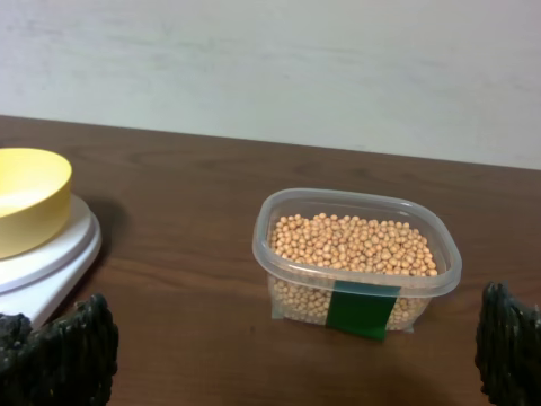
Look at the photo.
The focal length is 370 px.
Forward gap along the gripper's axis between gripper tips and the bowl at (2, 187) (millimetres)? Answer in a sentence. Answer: The forward distance from the fingertips along the gripper's axis to the bowl at (2, 187) is 232 millimetres.
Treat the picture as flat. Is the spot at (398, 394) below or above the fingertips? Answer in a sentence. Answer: In the picture, the spot at (398, 394) is below the fingertips.
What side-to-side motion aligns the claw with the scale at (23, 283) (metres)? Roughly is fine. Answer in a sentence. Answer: Measured left/right from the fingertips, the scale at (23, 283) sits 0.20 metres to the left.
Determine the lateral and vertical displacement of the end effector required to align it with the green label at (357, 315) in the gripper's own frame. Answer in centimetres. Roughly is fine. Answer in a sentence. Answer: The sideways and vertical offset from the gripper's axis to the green label at (357, 315) is 5 centimetres to the right and 12 centimetres down.
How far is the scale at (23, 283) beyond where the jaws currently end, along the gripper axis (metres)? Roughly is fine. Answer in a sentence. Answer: Looking down the gripper's axis, the fingertips are behind the scale at (23, 283) by 0.15 metres.
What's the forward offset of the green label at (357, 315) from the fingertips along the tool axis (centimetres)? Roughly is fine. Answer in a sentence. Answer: Ignoring sideways offset, the green label at (357, 315) is ahead of the fingertips along the tool axis by 15 centimetres.
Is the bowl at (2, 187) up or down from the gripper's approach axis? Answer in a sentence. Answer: In the end effector's frame, pointing straight at the bowl at (2, 187) requires the gripper to move down.
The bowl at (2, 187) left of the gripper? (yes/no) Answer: Yes.
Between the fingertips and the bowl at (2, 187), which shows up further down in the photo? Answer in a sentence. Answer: In the photo, the fingertips appear further down.
